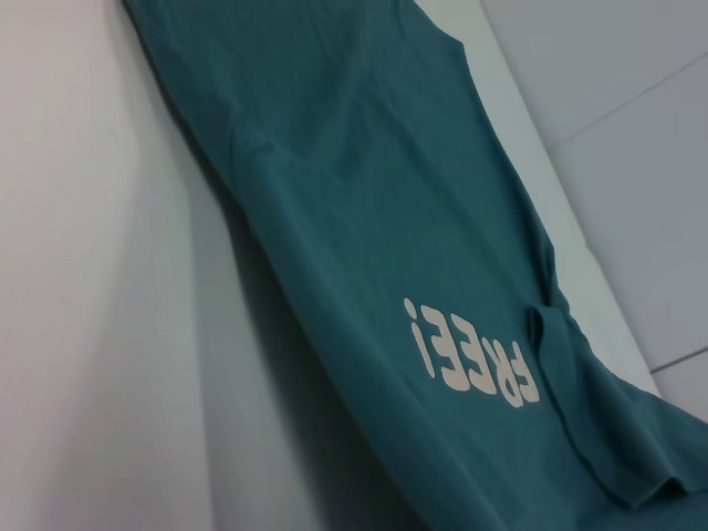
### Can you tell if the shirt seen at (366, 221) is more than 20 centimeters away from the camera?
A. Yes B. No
A.

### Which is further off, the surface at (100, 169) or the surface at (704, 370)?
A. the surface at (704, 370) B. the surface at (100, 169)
A.

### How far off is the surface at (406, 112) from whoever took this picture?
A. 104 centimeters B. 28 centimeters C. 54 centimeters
C.

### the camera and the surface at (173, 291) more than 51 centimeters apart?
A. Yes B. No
B.

